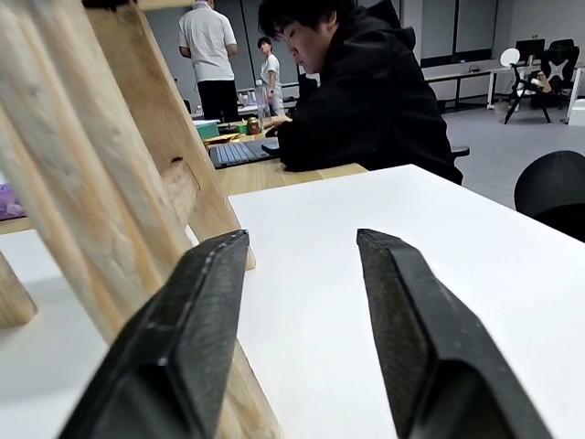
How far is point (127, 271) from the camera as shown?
91 millimetres

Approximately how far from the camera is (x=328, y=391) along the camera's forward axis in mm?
152

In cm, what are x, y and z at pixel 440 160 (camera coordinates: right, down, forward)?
(39.4, -19.2, 77.2)

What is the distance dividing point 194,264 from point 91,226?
0.043 metres

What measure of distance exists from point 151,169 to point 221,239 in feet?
0.121

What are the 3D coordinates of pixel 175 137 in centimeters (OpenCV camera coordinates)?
(-9.1, -6.8, 20.6)

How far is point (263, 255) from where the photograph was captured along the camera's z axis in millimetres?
295

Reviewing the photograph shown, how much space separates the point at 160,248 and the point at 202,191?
0.462 ft

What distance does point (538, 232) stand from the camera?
0.276 m

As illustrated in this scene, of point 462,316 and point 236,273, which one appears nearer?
point 462,316

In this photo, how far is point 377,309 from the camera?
76mm

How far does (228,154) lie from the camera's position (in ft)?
2.926

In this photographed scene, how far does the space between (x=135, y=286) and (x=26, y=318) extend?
0.801 ft

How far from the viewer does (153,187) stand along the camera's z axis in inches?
3.69

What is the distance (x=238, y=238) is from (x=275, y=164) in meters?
0.700

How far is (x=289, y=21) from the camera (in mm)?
765

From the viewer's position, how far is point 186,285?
6.2 centimetres

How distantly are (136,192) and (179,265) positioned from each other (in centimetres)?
3.9

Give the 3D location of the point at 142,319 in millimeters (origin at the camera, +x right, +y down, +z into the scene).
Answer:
(-32, 18, 57)

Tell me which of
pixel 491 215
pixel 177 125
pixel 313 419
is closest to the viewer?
pixel 313 419

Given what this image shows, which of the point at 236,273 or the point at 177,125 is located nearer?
the point at 236,273

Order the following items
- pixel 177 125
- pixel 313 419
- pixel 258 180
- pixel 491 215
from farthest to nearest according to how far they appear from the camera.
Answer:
1. pixel 258 180
2. pixel 491 215
3. pixel 177 125
4. pixel 313 419
